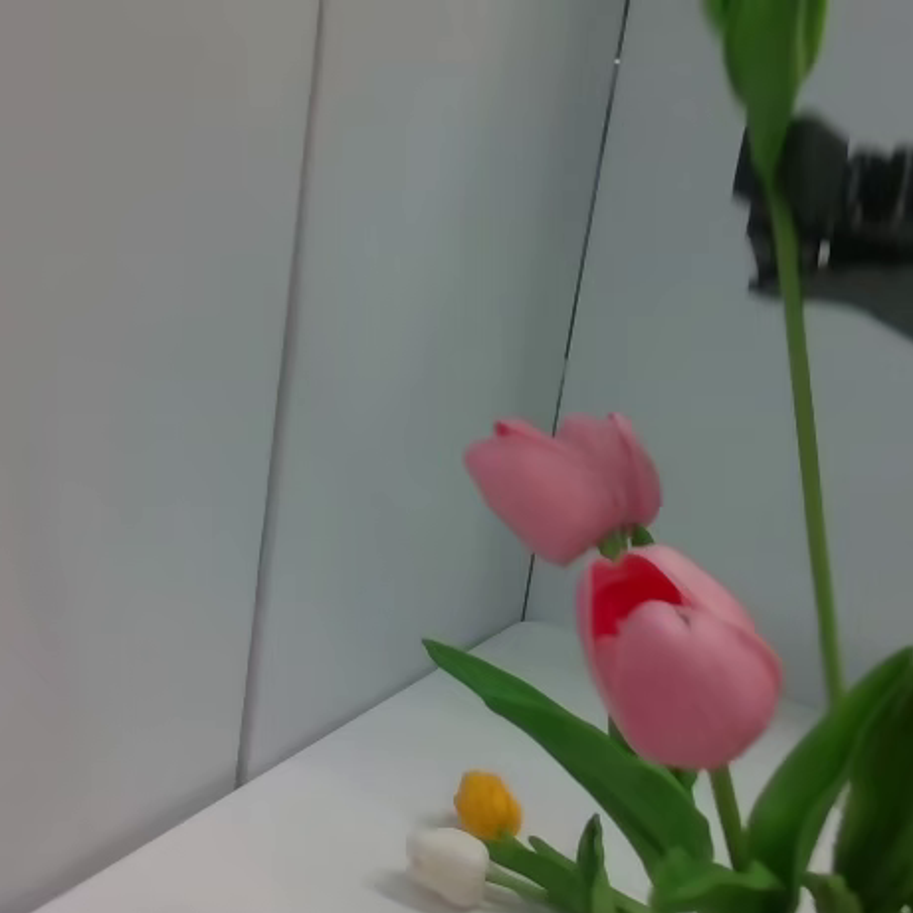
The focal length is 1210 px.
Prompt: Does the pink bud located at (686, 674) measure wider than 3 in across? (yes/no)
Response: no

